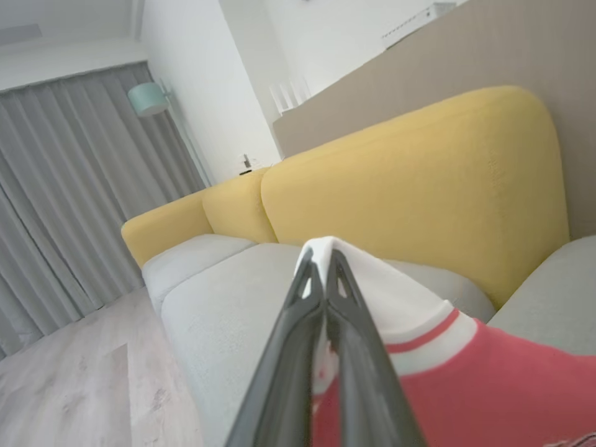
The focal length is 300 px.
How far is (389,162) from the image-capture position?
0.737 meters

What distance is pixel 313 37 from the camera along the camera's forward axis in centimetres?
154.8

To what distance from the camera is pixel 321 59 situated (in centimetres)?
156.5

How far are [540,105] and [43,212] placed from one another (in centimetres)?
348.5

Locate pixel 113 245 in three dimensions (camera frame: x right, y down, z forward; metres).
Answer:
(-1.761, 0.215, 3.018)

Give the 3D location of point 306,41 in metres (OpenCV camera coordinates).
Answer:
(0.046, -0.943, 1.603)

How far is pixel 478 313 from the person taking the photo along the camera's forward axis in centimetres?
56.5

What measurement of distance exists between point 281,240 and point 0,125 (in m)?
2.791

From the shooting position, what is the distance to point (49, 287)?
276.4cm

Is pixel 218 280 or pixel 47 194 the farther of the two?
pixel 47 194

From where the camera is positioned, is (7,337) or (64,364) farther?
(7,337)

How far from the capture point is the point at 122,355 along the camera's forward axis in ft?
5.648

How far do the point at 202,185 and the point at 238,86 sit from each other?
1782 millimetres

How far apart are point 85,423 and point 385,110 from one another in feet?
5.551

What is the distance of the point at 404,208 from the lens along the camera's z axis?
0.738 metres

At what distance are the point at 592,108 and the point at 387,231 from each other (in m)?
0.527

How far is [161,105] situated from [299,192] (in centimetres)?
221.7

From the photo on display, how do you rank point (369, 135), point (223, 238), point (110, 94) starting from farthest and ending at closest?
point (110, 94)
point (223, 238)
point (369, 135)

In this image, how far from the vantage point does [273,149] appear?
1.815 meters

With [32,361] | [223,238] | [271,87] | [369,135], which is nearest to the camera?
[369,135]

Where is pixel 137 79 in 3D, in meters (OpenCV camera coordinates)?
(-1.578, -1.419, 3.146)

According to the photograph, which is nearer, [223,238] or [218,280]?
[218,280]

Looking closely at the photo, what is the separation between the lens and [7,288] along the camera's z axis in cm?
262.2
